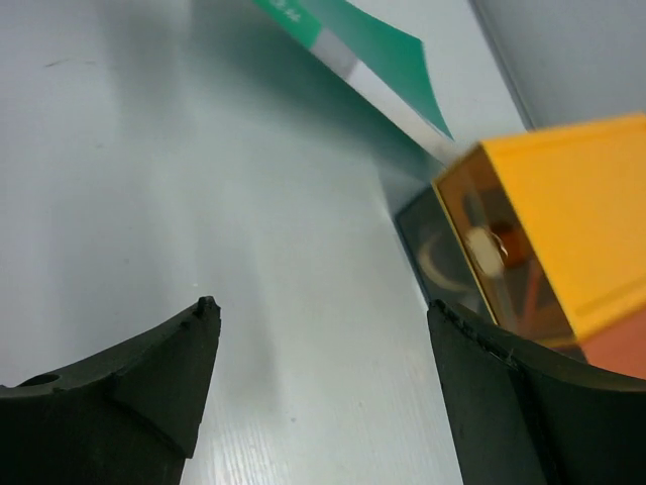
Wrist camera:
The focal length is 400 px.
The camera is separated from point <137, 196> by 360 mm.
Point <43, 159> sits 344 mm from the camera.
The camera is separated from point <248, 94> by 436 mm.
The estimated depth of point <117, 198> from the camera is 353 mm.
